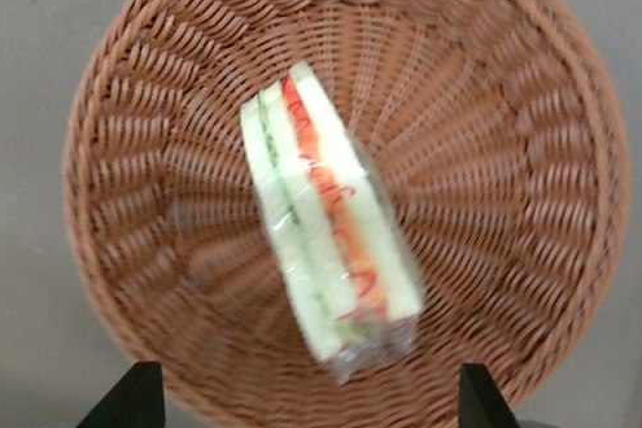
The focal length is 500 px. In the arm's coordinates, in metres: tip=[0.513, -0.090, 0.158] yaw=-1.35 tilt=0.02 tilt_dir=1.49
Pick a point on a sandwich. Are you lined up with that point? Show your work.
Sandwich: pixel (330, 236)
Spot straight below the gripper: (322, 329)
Error right in the image ≈ 0.002 m
Error up in the image ≈ 0.032 m
Image right, in the arm's axes = (cos(yaw), sin(yaw)) = (cos(-1.35), sin(-1.35)) = (0.219, -0.976)
Image up, in the arm's axes = (-sin(yaw), cos(yaw)) = (0.976, 0.219)
Move = error right × image right + error up × image up = 0.002 × (0.219, -0.976) + 0.032 × (0.976, 0.219) = (0.032, 0.005) m
Goal = tip + move = (0.513, -0.090) + (0.032, 0.005) = (0.545, -0.085) m
Distance to move = √(0.032² + 0.005²) = 0.032 m
Lined up (within 0.02 m)? 0.032 ≥ 0.02, so no
